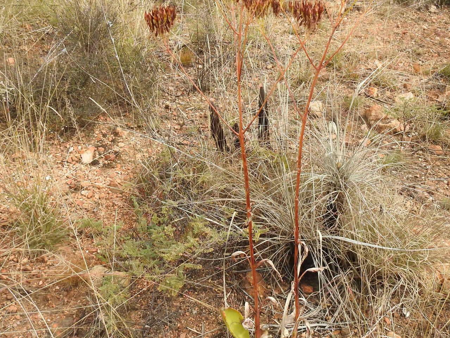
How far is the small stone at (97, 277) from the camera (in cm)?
187.8
